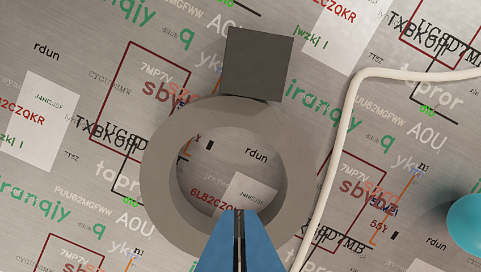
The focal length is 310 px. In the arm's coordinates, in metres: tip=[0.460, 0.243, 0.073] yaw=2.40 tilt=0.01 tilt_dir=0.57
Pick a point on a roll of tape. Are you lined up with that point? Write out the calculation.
Roll of tape: pixel (214, 114)
Going straight down, the gripper lands at: (238, 154)
Offset right in the image ≈ -0.015 m
Offset up in the image ≈ 0.033 m
Image right, in the arm's axes = (cos(yaw), sin(yaw)) = (cos(2.40), sin(2.40)) = (-0.737, 0.675)
Image up, in the arm's axes = (-sin(yaw), cos(yaw)) = (-0.675, -0.737)
Move = offset right * image right + offset up * image up = -0.015 * (-0.737, 0.675) + 0.033 * (-0.675, -0.737) = (-0.011, -0.034) m
Goal = tip + move = (0.460, 0.243) + (-0.011, -0.034) = (0.449, 0.209) m
Length of the move = sqrt((-0.011)^2 + (-0.034)^2) = 0.036 m
Lined up (within 0.02 m)? 0.036 >= 0.02, so no
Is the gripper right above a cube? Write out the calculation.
Cube: pixel (255, 64)
Going straight down, the gripper lands at: (238, 154)
Offset right in the image ≈ 0.010 m
Offset up in the image ≈ 0.062 m
Image right, in the arm's axes = (cos(yaw), sin(yaw)) = (cos(2.40), sin(2.40)) = (-0.737, 0.675)
Image up, in the arm's axes = (-sin(yaw), cos(yaw)) = (-0.675, -0.737)
Move = offset right * image right + offset up * image up = 0.010 * (-0.737, 0.675) + 0.062 * (-0.675, -0.737) = (-0.049, -0.039) m
Goal = tip + move = (0.460, 0.243) + (-0.049, -0.039) = (0.411, 0.204) m
Length of the move = sqrt((-0.049)^2 + (-0.039)^2) = 0.063 m
Lined up (within 0.02 m)? 0.063 >= 0.02, so no
